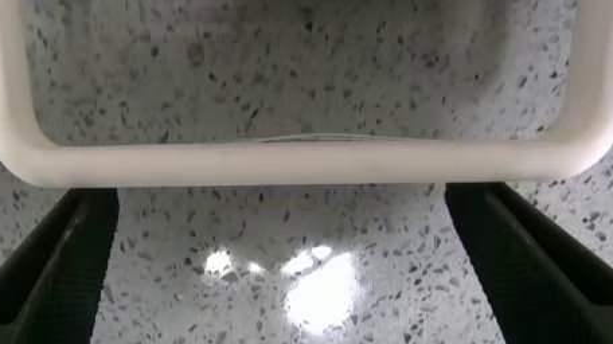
**Question:** distance from camera to the surface at column 203, row 19 in cm?
**Answer:** 14.1 centimetres

**Question:** Range to the surface at column 246, row 245 in cm?
**Answer:** 15.4 centimetres

**Question:** Please give distance of the surface at column 176, row 3 from the surface at column 246, row 245. Answer in cm.
**Answer:** 8.5 centimetres

**Question:** Is the surface at column 311, row 301 nearer to the camera than the surface at column 176, row 3, or the other way round?
**Answer:** The surface at column 176, row 3

**Question:** Can you tell how far the surface at column 245, row 331 is from the camera in cm?
**Answer:** 15.9 centimetres

**Question:** Estimate depth: the surface at column 282, row 265. Answer in cm.
**Answer:** 15.7 centimetres

**Question:** Find the depth of the surface at column 436, row 215. Answer in cm.
**Answer:** 16.0 centimetres

